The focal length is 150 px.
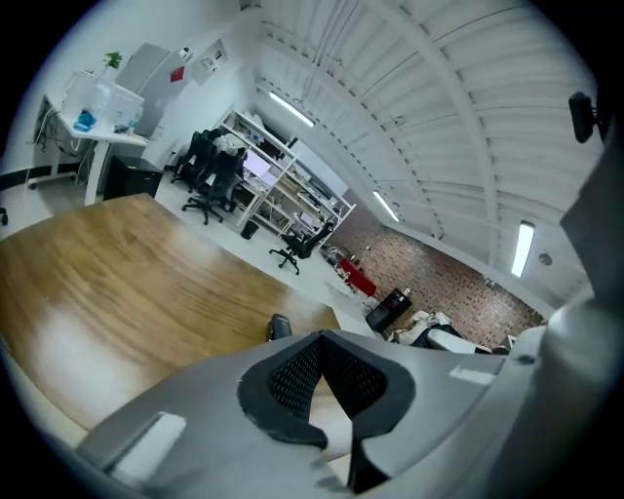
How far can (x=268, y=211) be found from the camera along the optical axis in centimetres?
313.2

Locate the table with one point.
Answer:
(118,264)

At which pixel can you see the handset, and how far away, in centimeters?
(280, 326), 30.1 centimeters

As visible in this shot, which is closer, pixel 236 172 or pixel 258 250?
pixel 236 172

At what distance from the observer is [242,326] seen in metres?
0.289

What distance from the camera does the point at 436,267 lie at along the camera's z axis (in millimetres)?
2542

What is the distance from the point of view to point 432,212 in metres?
2.469

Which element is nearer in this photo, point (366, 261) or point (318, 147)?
point (318, 147)

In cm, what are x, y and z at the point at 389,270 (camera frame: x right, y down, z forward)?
(184.6, 49.1, 340.3)

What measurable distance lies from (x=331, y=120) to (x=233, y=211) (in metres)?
2.597

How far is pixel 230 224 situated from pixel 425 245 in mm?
4015

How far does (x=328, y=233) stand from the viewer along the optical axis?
2195mm

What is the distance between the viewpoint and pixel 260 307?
0.379m

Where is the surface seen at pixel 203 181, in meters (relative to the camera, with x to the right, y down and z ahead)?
(-1.311, -0.811, 1.382)

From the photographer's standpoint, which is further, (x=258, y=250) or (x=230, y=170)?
(x=258, y=250)

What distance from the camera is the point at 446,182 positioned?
160.8cm

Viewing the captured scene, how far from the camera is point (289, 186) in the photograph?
295.2 cm

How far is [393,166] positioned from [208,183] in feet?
9.644

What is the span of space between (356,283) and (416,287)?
4.520ft
